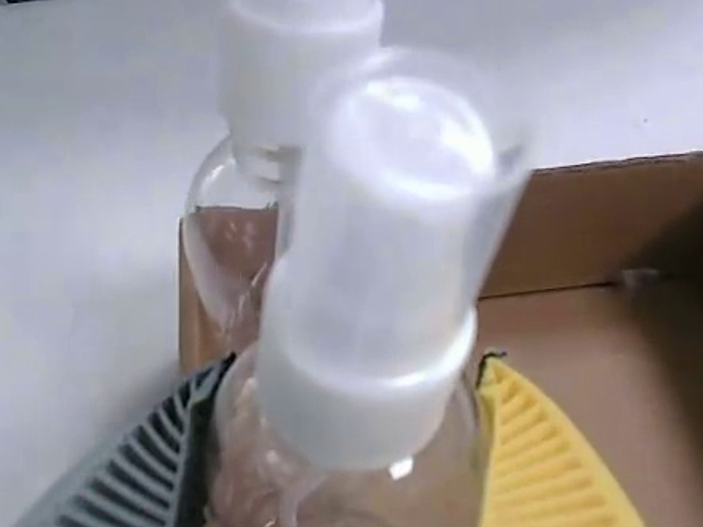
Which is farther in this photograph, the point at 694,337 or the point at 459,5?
the point at 459,5

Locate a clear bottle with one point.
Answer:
(365, 272)

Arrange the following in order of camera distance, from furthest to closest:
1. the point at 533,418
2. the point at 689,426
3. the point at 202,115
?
the point at 202,115 → the point at 689,426 → the point at 533,418

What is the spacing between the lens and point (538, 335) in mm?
221

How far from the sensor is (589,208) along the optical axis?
0.211 meters

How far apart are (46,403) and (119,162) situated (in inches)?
4.10

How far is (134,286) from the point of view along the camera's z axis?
0.771 ft

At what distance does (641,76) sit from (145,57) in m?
0.212

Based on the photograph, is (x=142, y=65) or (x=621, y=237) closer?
(x=621, y=237)

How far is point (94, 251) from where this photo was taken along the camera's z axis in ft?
0.804

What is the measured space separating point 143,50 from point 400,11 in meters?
0.120

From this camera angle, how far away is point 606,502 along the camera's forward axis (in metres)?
0.095

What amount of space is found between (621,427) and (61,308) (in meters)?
0.174

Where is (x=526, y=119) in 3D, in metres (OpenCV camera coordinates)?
(0.068, -0.056, 0.283)

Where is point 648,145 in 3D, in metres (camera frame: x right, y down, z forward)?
(0.112, -0.045, 0.277)

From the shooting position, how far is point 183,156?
0.904 ft

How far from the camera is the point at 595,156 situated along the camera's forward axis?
274 millimetres

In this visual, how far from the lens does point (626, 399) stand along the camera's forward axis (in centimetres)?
20.7
